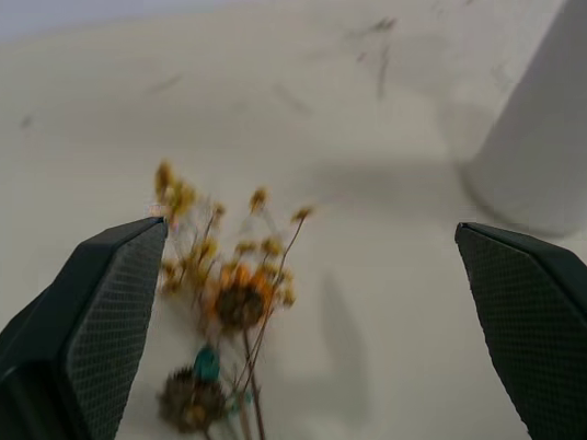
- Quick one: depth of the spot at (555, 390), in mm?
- It's roughly 70 mm from the lens.
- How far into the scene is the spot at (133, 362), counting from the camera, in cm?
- I'd estimate 8.0 cm.
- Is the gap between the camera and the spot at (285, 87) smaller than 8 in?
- No
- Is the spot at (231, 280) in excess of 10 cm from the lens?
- Yes
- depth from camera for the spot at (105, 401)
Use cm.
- The depth is 6.8 cm.
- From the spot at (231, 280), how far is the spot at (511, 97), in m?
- Just about 0.207 m.
